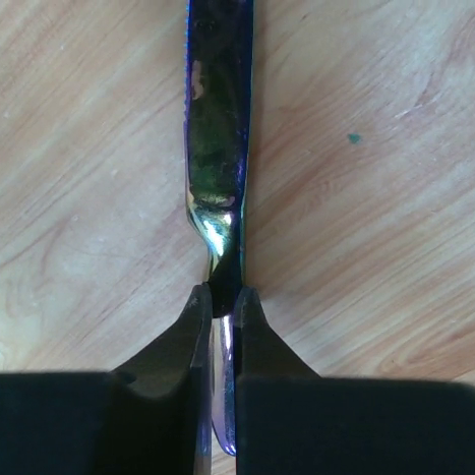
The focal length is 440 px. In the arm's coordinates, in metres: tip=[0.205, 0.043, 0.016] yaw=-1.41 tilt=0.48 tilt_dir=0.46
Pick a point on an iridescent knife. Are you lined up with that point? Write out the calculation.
Iridescent knife: at (223, 155)
Spot straight below the gripper: (232, 291)
Error right in the picture ≈ -0.001 m
Error up in the picture ≈ 0.050 m
Picture right, in the arm's axes = (cos(yaw), sin(yaw)) = (cos(-1.41), sin(-1.41)) = (0.160, -0.987)
Picture up, in the arm's axes = (-sin(yaw), cos(yaw)) = (0.987, 0.160)
Move = error right * picture right + error up * picture up = -0.001 * (0.160, -0.987) + 0.050 * (0.987, 0.160) = (0.049, 0.009) m
Target = tip + move = (0.205, 0.043) + (0.049, 0.009) = (0.254, 0.052) m
Length of the move = sqrt(0.049^2 + 0.009^2) = 0.050 m
Lined up (within 0.02 m)? 0.050 >= 0.02, so no
